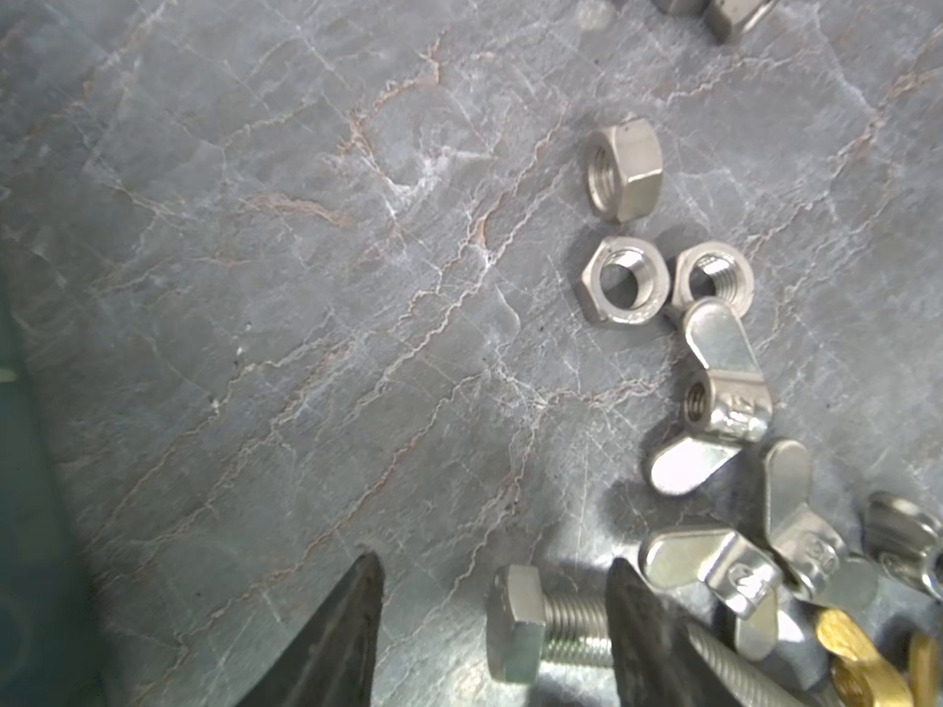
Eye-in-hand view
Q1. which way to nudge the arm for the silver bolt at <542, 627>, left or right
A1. right

